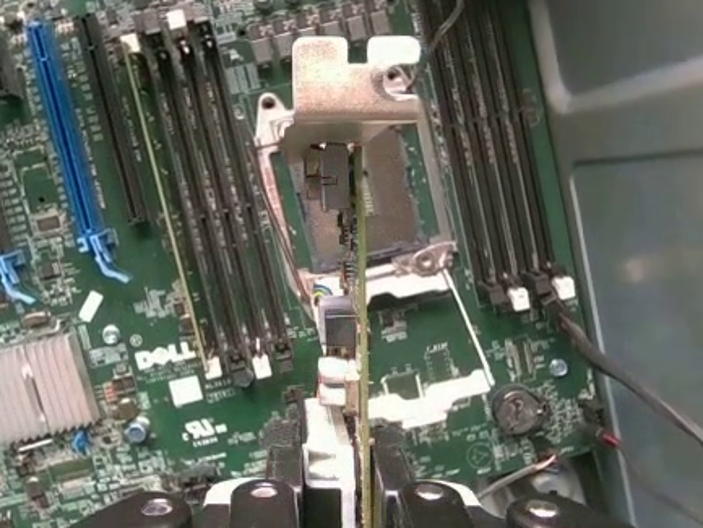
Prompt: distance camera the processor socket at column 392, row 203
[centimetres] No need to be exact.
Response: The processor socket at column 392, row 203 sits about 28 centimeters away.

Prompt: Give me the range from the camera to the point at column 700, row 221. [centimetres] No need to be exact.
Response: That's 21 centimeters.

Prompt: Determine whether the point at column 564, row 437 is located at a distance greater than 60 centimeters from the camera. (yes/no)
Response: No

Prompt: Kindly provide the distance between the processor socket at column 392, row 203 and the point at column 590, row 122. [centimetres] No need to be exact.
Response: ~9 centimeters

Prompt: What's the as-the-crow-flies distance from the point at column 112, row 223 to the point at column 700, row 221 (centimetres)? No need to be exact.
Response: That's roughly 22 centimeters.

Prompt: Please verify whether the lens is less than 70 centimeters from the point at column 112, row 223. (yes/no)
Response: Yes

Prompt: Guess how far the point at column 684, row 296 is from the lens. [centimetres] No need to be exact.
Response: It's roughly 23 centimeters from the lens.

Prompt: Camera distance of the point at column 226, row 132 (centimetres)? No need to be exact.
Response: 27 centimeters.

